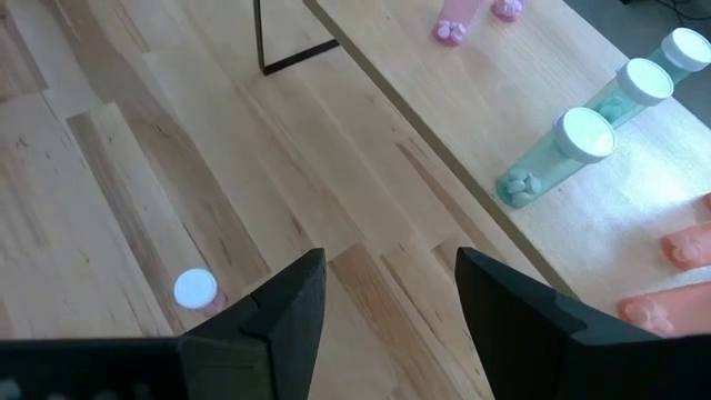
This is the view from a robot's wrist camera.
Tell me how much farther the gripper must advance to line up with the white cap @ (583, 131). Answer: The white cap @ (583, 131) lies ahead of the gripper tips, along the gripper axis, by 62 mm.
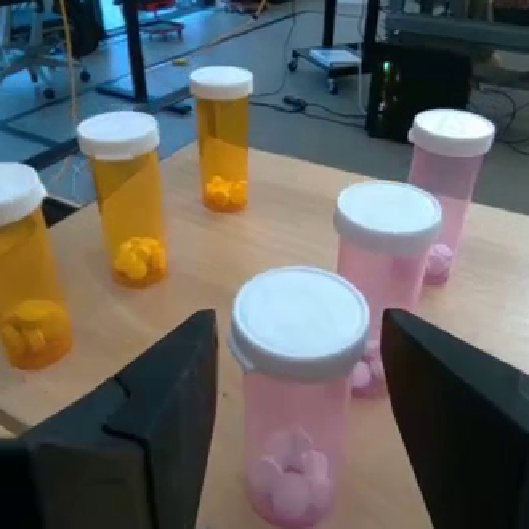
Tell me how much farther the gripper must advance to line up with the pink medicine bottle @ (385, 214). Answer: The pink medicine bottle @ (385, 214) lies ahead of the gripper tips, along the gripper axis, by 28 mm.
